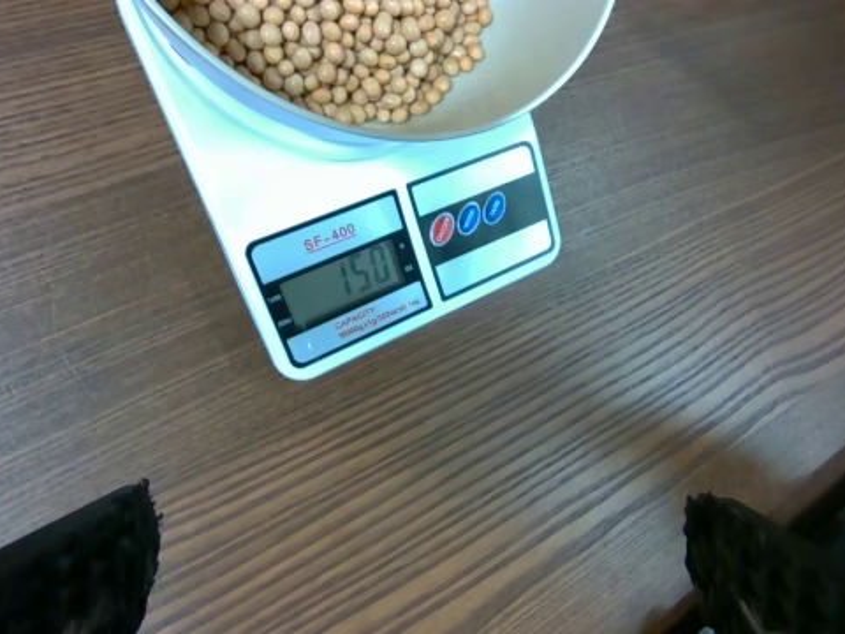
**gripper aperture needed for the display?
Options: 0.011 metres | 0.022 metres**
0.022 metres

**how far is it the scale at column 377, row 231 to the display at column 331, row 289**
0.031 metres.

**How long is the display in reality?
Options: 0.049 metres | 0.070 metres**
0.049 metres

